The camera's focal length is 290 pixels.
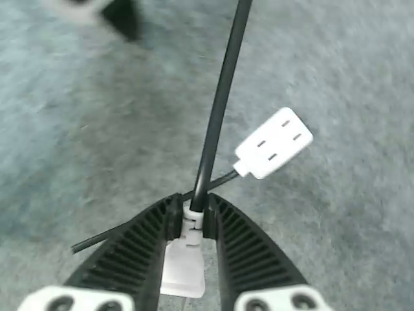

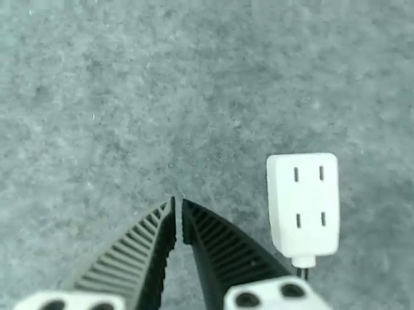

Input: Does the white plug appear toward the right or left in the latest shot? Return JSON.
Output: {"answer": "right"}
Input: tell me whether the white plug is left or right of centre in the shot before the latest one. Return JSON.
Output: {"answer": "right"}
